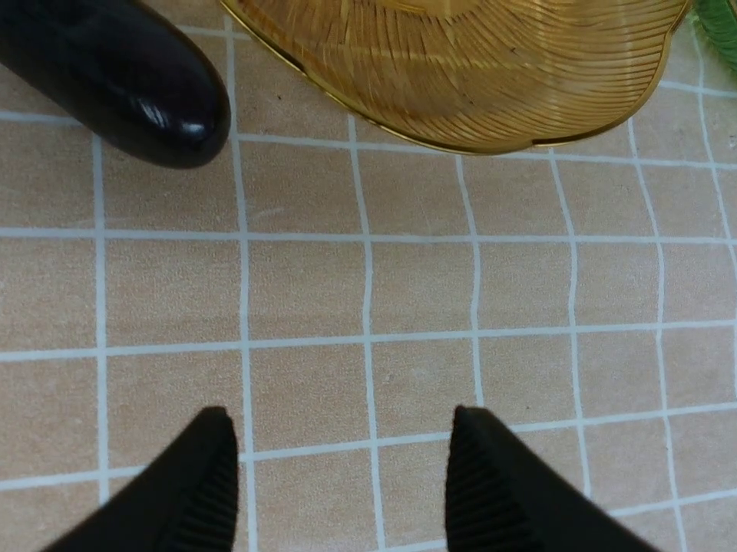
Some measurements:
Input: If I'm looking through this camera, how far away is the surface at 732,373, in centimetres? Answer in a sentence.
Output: The distance from the camera to the surface at 732,373 comes out to 34.4 cm.
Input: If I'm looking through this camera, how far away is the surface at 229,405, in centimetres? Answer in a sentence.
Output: The distance from the camera to the surface at 229,405 comes out to 24.0 cm.
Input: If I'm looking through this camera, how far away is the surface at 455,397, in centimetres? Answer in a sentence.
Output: The distance from the camera to the surface at 455,397 comes out to 27.9 cm.
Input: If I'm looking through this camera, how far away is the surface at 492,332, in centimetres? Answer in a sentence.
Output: The distance from the camera to the surface at 492,332 comes out to 29.0 cm.
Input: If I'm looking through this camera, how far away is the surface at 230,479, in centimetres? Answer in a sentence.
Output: The distance from the camera to the surface at 230,479 comes out to 10.7 cm.
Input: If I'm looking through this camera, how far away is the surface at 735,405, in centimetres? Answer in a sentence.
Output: The distance from the camera to the surface at 735,405 comes out to 34.2 cm.
